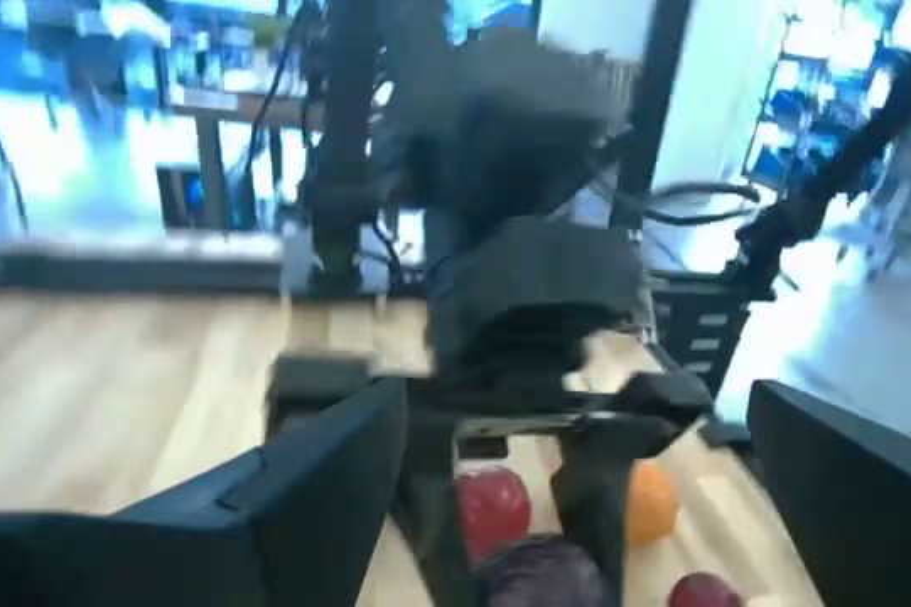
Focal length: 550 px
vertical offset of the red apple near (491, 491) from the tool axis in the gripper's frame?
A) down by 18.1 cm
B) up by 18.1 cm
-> A) down by 18.1 cm
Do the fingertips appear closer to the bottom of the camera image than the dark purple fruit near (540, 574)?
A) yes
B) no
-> B) no
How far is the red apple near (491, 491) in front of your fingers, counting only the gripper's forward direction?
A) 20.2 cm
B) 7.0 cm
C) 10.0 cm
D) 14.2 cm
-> A) 20.2 cm
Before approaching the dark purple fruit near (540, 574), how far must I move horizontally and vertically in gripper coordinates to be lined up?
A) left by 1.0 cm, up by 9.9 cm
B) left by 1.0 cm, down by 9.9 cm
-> B) left by 1.0 cm, down by 9.9 cm
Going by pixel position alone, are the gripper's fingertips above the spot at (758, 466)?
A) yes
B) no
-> A) yes
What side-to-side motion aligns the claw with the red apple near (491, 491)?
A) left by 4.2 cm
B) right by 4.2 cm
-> A) left by 4.2 cm
